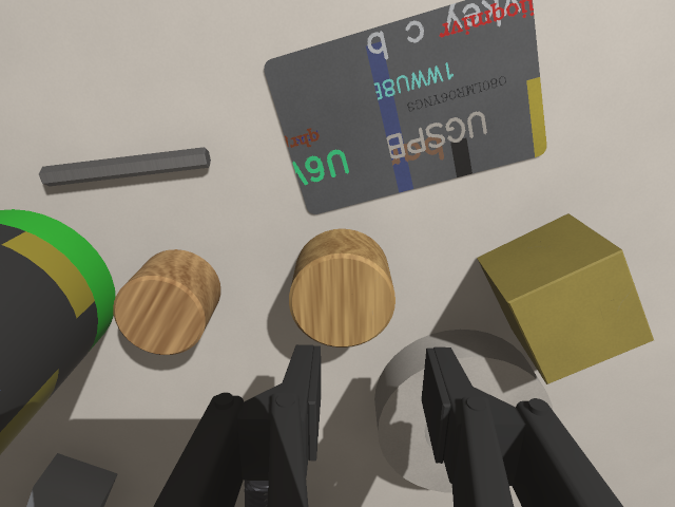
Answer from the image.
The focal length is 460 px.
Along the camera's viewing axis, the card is 15.4 centimeters out.
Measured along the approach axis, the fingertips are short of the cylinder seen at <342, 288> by 1.7 centimeters.
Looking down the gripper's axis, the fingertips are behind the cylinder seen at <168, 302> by 1.8 centimeters.
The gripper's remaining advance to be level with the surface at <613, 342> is 0.8 centimeters.
